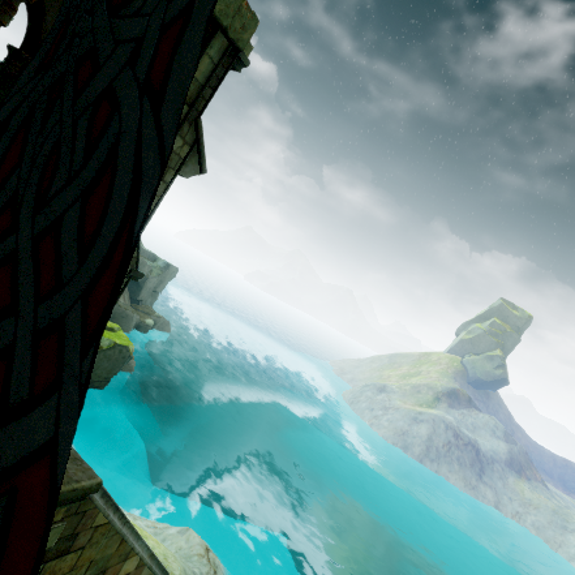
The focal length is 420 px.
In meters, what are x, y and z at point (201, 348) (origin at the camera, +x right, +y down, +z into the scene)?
(-14.63, 10.14, 74.94)

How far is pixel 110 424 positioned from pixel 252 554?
9411 millimetres

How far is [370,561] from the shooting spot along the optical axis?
31864mm

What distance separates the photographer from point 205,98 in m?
7.69

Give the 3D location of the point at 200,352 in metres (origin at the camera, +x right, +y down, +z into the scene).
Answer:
(-14.48, 10.54, 73.15)

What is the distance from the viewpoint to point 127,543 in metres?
8.35

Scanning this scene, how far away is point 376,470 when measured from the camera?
132 ft

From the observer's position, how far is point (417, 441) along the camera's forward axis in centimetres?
4415

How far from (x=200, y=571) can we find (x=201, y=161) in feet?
37.4

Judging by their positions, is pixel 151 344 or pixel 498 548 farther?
pixel 151 344

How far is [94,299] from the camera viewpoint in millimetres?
1699

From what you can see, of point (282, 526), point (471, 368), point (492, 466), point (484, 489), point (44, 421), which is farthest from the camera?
point (471, 368)

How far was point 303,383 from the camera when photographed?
68.6m

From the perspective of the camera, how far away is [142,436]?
92.8ft

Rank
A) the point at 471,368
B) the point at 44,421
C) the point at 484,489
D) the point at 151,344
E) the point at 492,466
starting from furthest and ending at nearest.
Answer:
the point at 471,368 → the point at 151,344 → the point at 492,466 → the point at 484,489 → the point at 44,421

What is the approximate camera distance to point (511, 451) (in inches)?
1892

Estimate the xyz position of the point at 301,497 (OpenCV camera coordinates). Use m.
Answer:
(1.31, 16.60, 35.76)

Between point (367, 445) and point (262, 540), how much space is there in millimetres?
27526

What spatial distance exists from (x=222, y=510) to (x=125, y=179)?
31515mm

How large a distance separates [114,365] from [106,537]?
12940 millimetres

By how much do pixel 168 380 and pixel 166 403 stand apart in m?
2.44

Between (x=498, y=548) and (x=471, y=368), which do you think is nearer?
(x=498, y=548)

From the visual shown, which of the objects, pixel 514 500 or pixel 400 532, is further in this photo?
pixel 514 500
